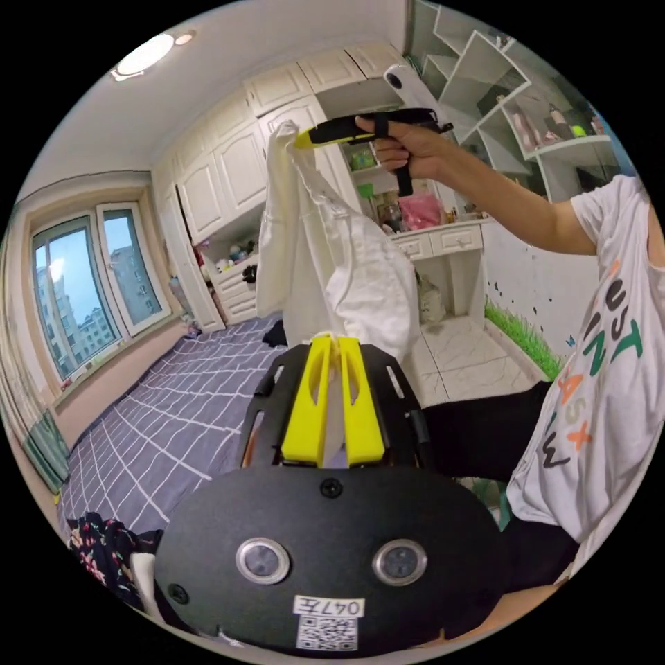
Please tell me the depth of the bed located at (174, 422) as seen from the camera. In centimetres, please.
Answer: Roughly 84.7cm
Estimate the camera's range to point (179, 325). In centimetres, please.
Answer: Roughly 227.2cm
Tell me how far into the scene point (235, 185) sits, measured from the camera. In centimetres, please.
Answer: Roughly 149.0cm
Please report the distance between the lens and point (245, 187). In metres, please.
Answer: Roughly 1.487m
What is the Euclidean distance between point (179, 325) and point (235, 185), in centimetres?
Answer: Roughly 200.7cm
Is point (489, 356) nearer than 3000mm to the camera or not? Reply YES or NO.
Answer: YES
